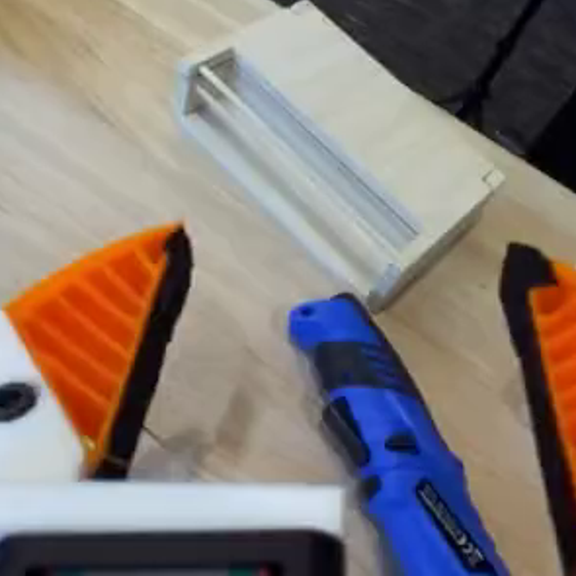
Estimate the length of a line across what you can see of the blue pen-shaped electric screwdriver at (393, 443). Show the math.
Physical size ≈ 4.7 cm
Edges: (348, 464), (434, 426)
Size in the image = √((434 − 348)² + (464 − 426)²) = 94 px
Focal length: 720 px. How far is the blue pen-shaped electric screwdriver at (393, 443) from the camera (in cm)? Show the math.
Distance from the camera = focal length × physical size / size in the image = 720 × 4.7 / 94 = 36.0 cm
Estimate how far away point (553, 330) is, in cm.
16.8
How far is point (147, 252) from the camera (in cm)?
19.1
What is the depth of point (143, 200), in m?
0.428
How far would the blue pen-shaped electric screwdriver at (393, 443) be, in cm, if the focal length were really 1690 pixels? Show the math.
Distance from the camera = focal length × physical size / size in the image = 1690 × 4.7 / 94 = 84.5 cm
